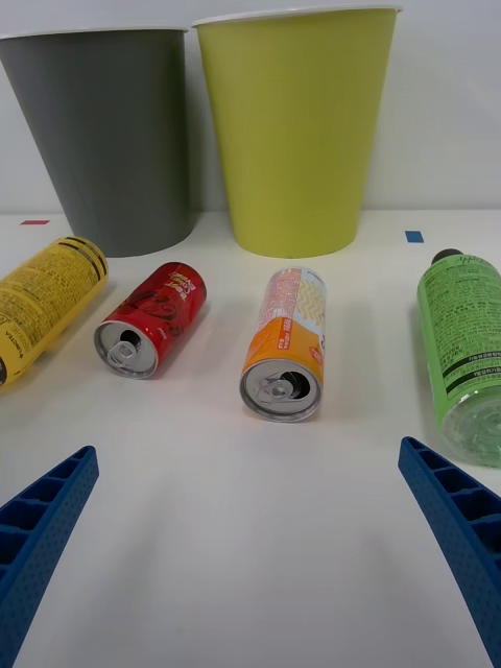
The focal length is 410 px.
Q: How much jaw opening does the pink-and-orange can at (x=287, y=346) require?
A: 48 millimetres, roughly.
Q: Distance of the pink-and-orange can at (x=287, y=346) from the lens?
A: The depth is 254 millimetres.
